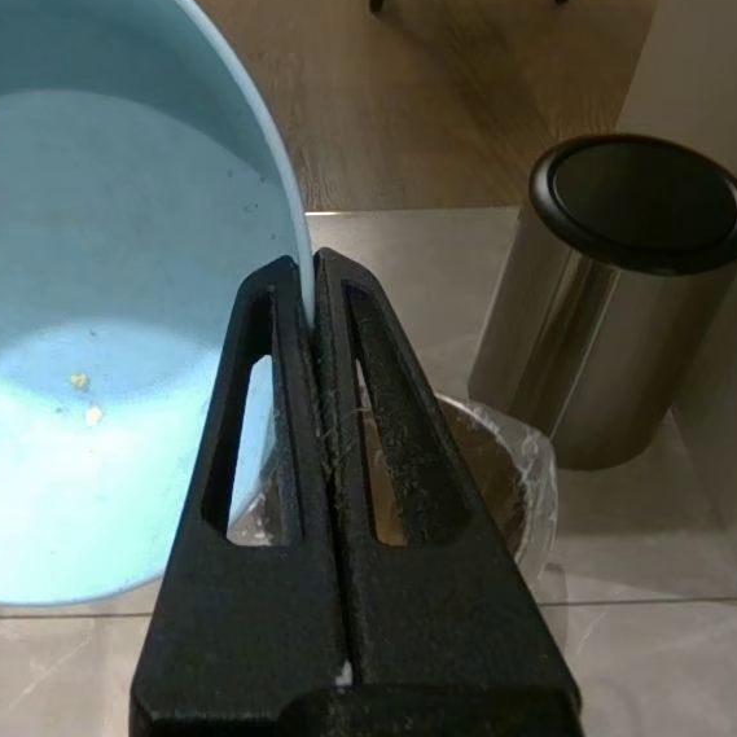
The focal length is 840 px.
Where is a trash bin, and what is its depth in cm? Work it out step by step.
Pixel: (636, 223)
Opposite edges: (511, 251), (698, 344)
Size in pixels = √((698 - 511)² + (344 - 251)²) = 209 px
Real size ≈ 19.9 cm
Depth = focal length · real size / size in pixels = 840 · 19.9 / 209 = 80.0 cm
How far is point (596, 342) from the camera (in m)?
0.81
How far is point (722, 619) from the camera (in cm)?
82.8
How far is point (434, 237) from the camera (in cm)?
124.1
